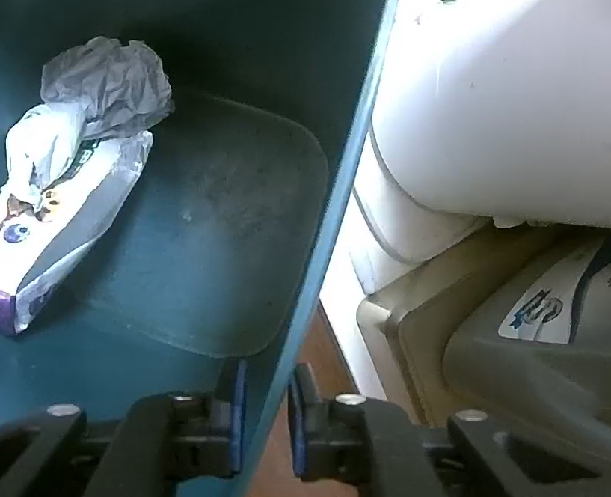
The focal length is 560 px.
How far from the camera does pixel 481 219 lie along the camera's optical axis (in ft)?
1.419

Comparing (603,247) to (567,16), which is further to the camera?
(603,247)

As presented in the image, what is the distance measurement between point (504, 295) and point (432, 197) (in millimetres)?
87

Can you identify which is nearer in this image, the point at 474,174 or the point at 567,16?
the point at 567,16

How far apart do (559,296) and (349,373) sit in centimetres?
19.7

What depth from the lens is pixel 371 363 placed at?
45.8 centimetres

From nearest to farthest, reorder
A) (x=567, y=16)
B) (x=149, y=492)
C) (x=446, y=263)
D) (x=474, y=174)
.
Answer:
(x=149, y=492) < (x=567, y=16) < (x=474, y=174) < (x=446, y=263)

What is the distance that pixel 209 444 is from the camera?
0.297 feet

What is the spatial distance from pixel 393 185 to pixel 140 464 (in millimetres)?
361

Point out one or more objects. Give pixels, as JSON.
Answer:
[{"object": "tissue pack", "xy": [48, 242]}]

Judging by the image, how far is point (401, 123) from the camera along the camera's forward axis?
1.224ft

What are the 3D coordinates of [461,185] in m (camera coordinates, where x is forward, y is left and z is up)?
(0.351, -0.101, 0.041)

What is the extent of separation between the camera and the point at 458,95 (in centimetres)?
31.2

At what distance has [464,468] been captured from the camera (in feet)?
0.270

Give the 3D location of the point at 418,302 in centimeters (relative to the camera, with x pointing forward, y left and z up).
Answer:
(39.5, -8.1, -3.8)

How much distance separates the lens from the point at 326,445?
0.095 meters

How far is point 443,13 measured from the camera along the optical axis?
16.58 inches

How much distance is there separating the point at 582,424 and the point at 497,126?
0.615ft
